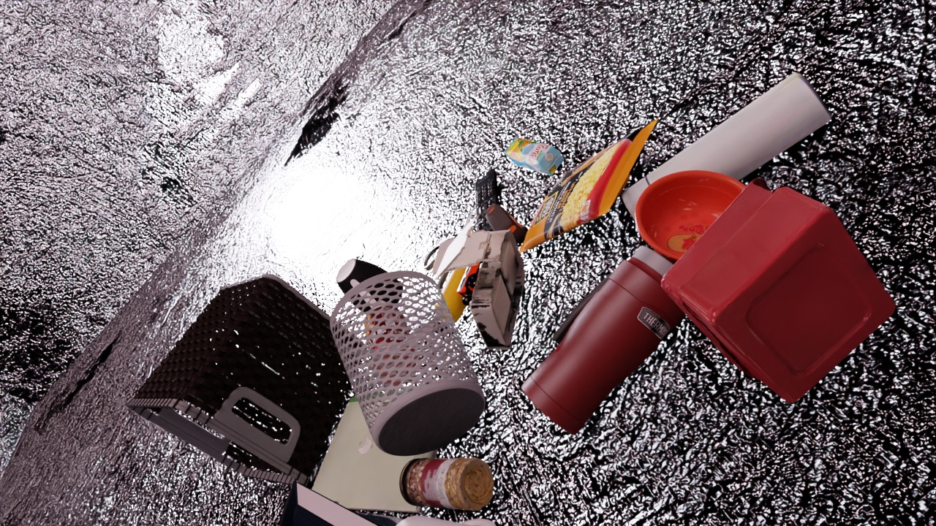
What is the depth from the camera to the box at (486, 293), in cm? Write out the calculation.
Opposite edges: (488, 230), (489, 347)
True size across the view ≈ 15.2 cm
Size in pixels = sqrt((489 - 488)^2 + (347 - 230)^2) = 117 px
Focal length ≈ 670 px
Distance from the camera = focal length * true size / size in pixels = 670 * 15.2 / 117 = 87.0 cm
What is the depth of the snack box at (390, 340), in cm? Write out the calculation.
Opposite edges: (381, 304), (399, 385)
True size across the view ≈ 12.8 cm
Size in pixels = sqrt((399 - 381)^2 + (385 - 304)^2) = 83 px
Distance from the camera = focal length * true size / size in pixels = 670 * 12.8 / 83 = 103.3 cm
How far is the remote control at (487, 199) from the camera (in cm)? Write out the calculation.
Opposite edges: (489, 170), (489, 230)
True size across the view ≈ 10.2 cm
Size in pixels = 230 - 170 = 60 px
Distance from the camera = focal length * true size / size in pixels = 670 * 10.2 / 60 = 113.9 cm
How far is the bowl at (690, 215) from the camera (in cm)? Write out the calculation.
Opposite edges: (728, 176), (657, 252)
True size across the view ≈ 11.2 cm
Size in pixels = sqrt((728 - 657)^2 + (252 - 176)^2) = 104 px
Distance from the camera = focal length * true size / size in pixels = 670 * 11.2 / 104 = 72.2 cm
